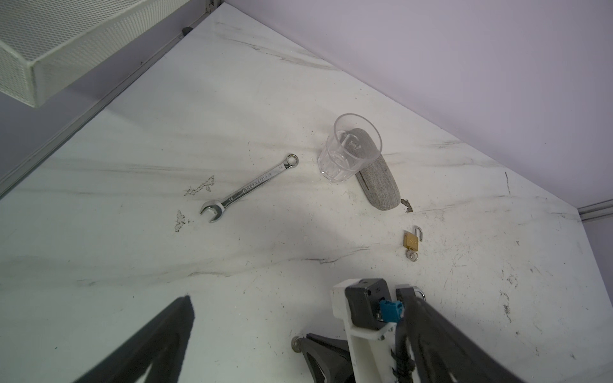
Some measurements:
<question>Which way should the brass padlock slide to get farther from the centre of the photo, right or left?</question>
<answer>right</answer>
<question>If this image were projected onto a see-through screen, is the brass padlock on the right or left for viewers behind the screen?</question>
<answer>left</answer>
